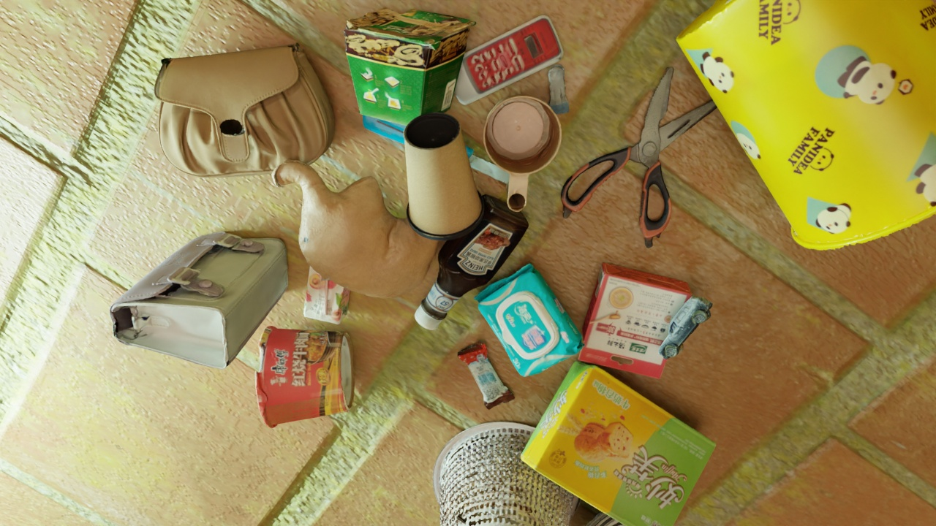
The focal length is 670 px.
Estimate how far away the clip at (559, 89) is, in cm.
78.7
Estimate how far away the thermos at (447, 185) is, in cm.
75.5
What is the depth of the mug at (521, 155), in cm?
76.9
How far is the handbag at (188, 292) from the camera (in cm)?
83.7
